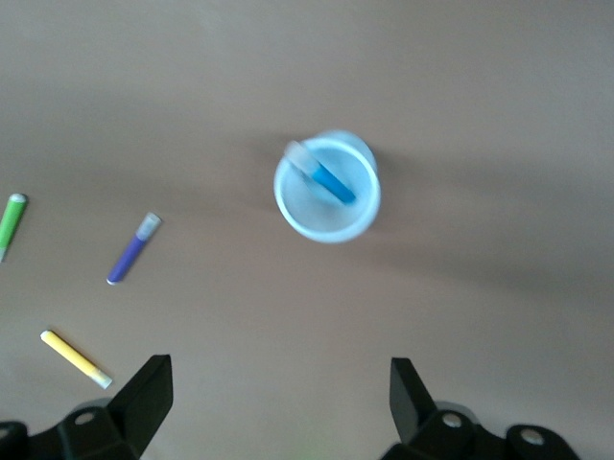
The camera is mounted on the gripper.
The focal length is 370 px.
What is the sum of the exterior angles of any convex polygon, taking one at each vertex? The exterior angles of any convex polygon sum to 360 degrees.
How far is the spot at pixel (543, 66) beyond the spot at pixel (530, 444) as seen from the camera in millimetres? Tell me briefly. Just about 247 millimetres.
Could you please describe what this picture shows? The picture shows a light blue cup with a blue marker in it, three other markers lying on a plain greyish surface, and two black gripper fingers at the lower edge.
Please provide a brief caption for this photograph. Markers and a cup before a gripper
Given the spot at pixel (286, 365) and the point at pixel (479, 86), return the one farther from the camera. Tell me briefly. That would be the spot at pixel (286, 365).
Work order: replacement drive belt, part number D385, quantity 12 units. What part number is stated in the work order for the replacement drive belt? D385
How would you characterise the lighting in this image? Dim and soft, with faint shadows
